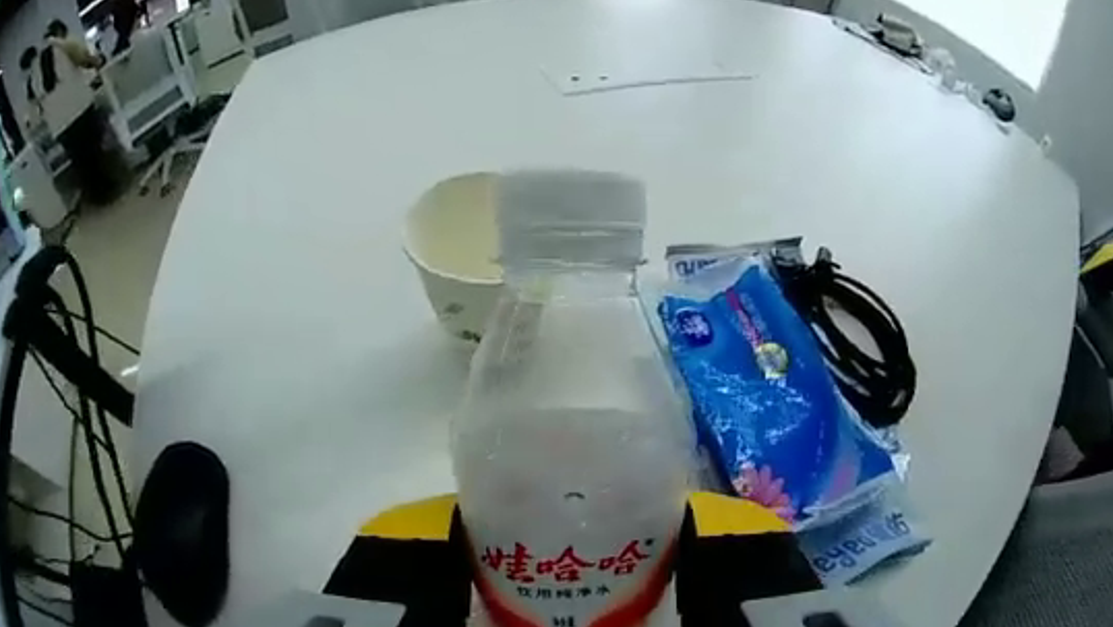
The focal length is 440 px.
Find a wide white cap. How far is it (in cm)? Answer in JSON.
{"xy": [557, 216], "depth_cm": 7.8}
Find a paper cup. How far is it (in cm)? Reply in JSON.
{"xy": [452, 218], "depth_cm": 20.1}
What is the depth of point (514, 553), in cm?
7.7
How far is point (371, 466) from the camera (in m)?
0.185
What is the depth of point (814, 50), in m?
0.711
